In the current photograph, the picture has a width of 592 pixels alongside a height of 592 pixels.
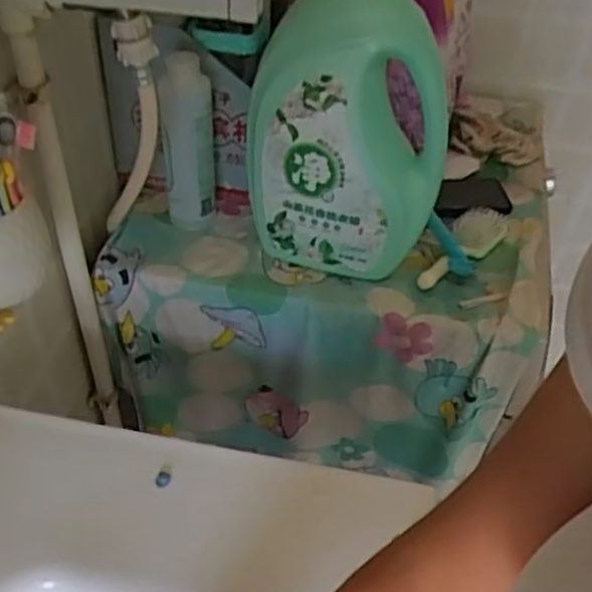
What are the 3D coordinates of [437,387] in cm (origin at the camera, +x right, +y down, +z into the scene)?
(18.1, 12.1, 90.8)

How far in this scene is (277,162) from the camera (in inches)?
33.28

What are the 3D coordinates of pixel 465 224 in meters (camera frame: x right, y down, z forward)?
(0.223, -0.086, 0.978)

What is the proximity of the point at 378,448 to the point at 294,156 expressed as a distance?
431mm

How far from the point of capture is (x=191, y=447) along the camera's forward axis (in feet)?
2.173

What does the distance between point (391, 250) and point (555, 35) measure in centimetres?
57.5

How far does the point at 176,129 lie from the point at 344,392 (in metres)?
0.387

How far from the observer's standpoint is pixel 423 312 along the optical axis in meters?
0.866

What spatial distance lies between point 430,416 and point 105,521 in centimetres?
49.1

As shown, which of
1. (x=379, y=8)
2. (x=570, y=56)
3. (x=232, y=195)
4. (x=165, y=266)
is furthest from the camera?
(x=570, y=56)

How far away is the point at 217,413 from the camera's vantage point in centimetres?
103.5

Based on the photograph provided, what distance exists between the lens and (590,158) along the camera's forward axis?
132.2 cm

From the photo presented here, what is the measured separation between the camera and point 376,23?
73.7 centimetres

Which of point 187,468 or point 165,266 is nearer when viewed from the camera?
point 187,468

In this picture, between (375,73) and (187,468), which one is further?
(375,73)

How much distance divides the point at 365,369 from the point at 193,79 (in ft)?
1.311

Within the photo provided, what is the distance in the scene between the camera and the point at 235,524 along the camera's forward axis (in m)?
0.608

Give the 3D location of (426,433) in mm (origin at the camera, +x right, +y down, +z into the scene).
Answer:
(180, 193, 968)

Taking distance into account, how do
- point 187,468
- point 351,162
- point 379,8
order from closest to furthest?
point 187,468
point 379,8
point 351,162

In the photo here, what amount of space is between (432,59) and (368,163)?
0.120 meters

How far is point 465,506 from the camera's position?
1.062 feet

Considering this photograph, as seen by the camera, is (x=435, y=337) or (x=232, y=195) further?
(x=232, y=195)

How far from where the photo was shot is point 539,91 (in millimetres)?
1256
